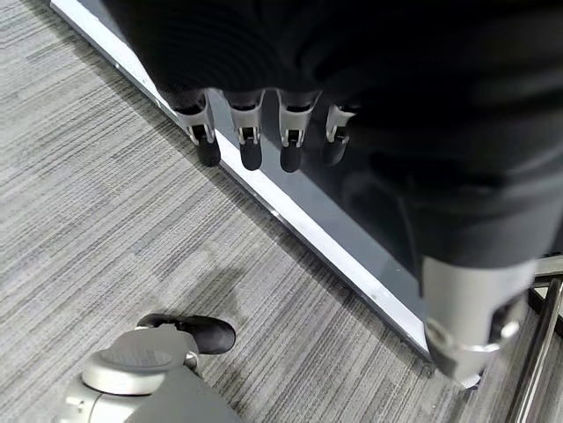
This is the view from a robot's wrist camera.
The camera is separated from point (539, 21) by 3.6 cm.
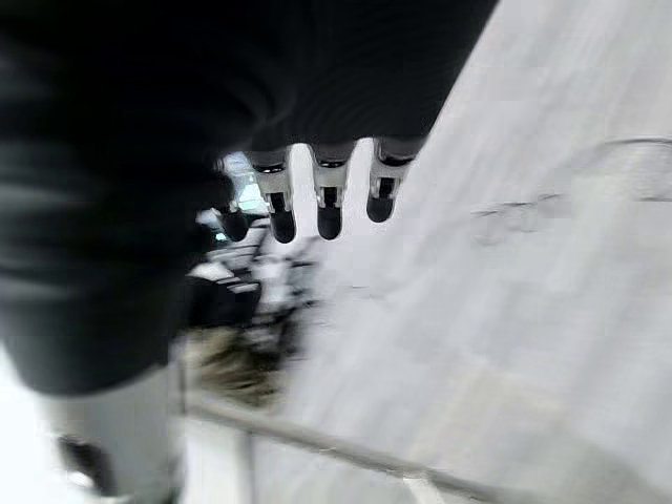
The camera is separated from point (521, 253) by 96.8 cm.
